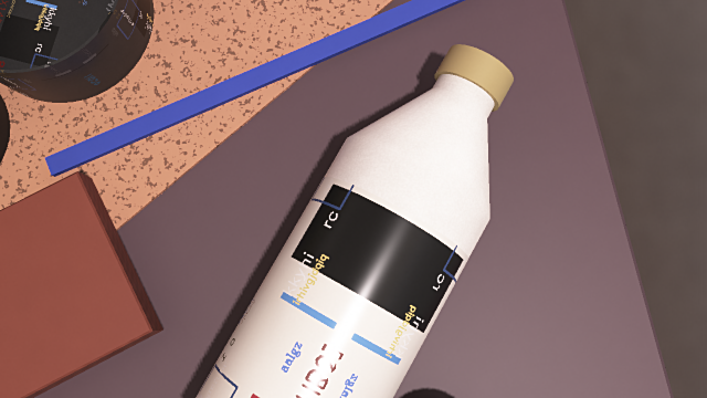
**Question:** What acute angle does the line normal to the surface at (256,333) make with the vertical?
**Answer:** approx. 43 deg

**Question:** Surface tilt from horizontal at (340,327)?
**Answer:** approx. 6 deg

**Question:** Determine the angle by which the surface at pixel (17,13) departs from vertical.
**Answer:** approx. 90 deg

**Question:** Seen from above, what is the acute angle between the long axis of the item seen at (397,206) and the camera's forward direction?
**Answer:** approx. 34 deg

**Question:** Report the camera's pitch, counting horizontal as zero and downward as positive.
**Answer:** approx. 81 deg

